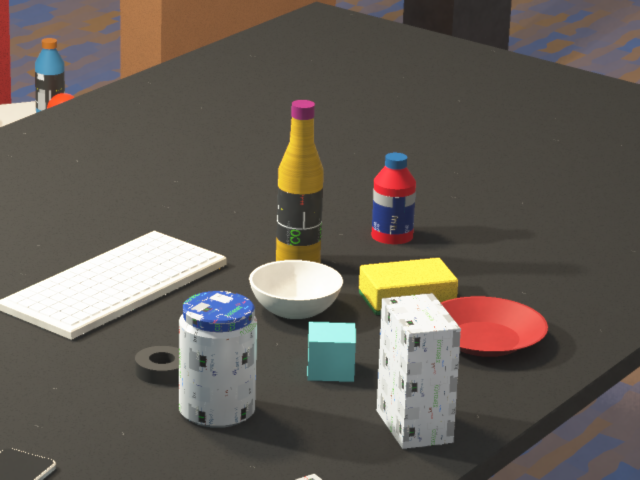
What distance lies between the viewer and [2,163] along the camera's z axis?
3331 mm

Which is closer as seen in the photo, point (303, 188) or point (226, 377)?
point (226, 377)

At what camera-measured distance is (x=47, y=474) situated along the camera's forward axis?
249.8cm

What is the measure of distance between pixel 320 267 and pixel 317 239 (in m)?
0.081

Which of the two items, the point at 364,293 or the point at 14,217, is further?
the point at 14,217

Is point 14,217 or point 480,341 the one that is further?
point 14,217

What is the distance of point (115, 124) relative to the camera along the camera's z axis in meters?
3.492

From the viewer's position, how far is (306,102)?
2.951 meters

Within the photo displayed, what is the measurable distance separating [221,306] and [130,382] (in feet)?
0.625

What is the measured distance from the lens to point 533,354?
2816mm

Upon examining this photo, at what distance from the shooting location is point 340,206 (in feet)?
10.585

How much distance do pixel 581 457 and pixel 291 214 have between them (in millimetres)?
1641

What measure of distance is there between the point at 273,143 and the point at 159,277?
55.1cm

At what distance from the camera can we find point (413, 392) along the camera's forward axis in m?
2.556

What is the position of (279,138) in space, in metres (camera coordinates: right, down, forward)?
(-0.062, -0.156, 3.462)

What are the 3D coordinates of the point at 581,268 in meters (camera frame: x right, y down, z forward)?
(0.356, 0.039, 3.058)

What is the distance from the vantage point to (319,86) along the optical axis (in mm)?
3680
